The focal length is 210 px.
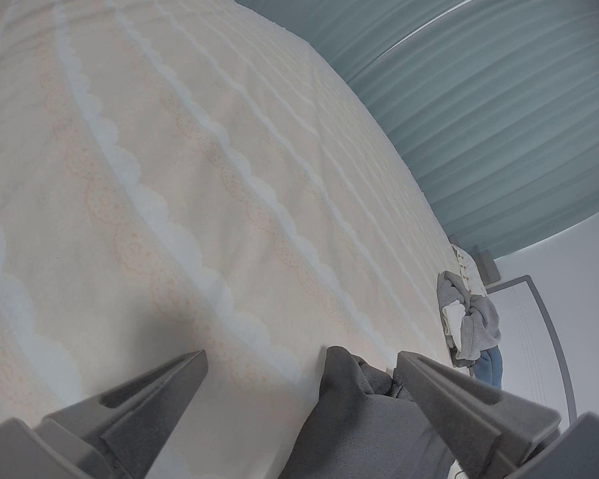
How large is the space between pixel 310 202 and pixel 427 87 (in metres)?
1.409

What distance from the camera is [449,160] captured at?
1.143m

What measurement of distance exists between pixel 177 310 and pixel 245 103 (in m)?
0.202

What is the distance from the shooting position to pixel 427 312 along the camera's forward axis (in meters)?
0.310

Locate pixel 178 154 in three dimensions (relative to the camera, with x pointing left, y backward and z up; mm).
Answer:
(75, -114, 54)

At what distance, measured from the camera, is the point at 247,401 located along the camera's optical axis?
8.2cm

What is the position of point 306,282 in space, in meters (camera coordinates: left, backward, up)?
(-0.005, -0.144, -0.030)

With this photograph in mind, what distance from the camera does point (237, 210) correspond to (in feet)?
0.425

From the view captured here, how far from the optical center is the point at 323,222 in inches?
7.46

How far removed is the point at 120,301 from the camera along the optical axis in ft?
0.220

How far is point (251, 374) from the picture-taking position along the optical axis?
0.299 feet

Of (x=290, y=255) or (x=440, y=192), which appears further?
(x=440, y=192)

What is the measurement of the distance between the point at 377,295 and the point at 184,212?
0.192 metres

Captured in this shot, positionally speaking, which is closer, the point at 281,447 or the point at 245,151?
the point at 281,447

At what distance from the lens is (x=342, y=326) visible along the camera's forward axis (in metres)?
0.150

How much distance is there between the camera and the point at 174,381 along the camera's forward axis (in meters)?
0.058

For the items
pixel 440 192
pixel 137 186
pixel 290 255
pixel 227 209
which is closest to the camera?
pixel 137 186

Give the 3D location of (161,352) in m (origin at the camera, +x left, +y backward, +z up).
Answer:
(0.058, -0.069, -0.046)

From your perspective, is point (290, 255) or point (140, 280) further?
point (290, 255)

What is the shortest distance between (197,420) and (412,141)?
154.0cm

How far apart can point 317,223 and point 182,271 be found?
0.120 m

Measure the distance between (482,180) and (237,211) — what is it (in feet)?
5.404

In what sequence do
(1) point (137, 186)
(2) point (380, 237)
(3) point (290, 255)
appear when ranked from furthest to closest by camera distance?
1. (2) point (380, 237)
2. (3) point (290, 255)
3. (1) point (137, 186)
